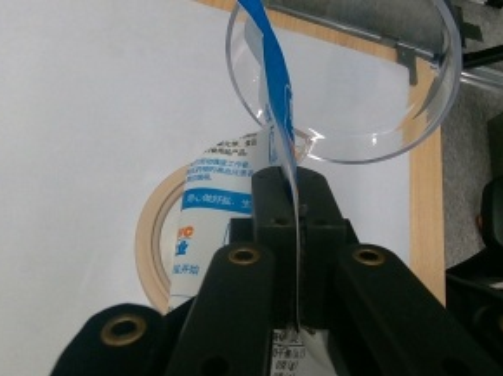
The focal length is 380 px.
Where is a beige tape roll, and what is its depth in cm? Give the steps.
Pixel: (163, 198)
Edge pixels: (147, 298), (163, 181)
Apparent size = √((163 − 147)² + (298 − 181)²) = 118 px
True size ≈ 4.8 cm
Distance = focal length × true size / apparent size = 380 × 4.8 / 118 = 15.5 cm
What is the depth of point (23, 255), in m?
0.22
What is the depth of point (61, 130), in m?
0.25
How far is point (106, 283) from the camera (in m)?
0.23
